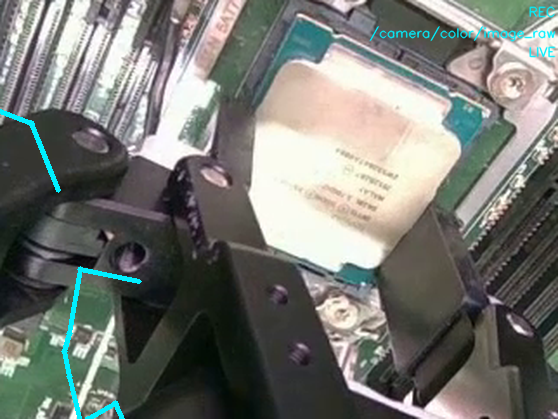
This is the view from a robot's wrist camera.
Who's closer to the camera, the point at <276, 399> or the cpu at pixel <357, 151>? The point at <276, 399>.
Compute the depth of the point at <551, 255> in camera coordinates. Around 17.2 cm.
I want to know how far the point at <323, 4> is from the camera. Around 13.9 cm.
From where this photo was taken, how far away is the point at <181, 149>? Around 15.8 cm.
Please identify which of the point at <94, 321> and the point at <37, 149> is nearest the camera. The point at <37, 149>.
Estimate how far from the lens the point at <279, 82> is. Around 14.3 cm.
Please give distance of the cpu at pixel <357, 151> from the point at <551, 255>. Around 6.1 cm.
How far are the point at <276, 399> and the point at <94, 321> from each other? Around 13.0 cm.
